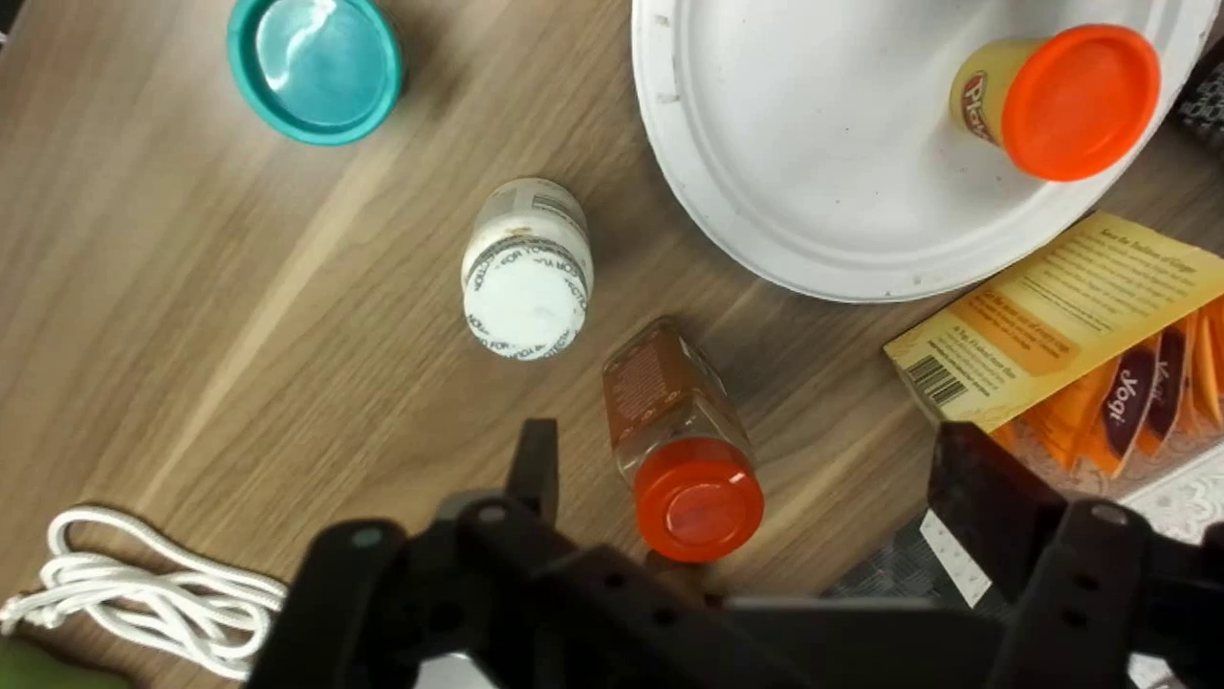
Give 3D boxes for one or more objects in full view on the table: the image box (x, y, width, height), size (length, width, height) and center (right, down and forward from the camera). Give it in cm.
1. white pill bottle: [461, 178, 133, 183]; [4.4, 4.1, 8.4]; [-3.0, -3.5, 26.0] cm

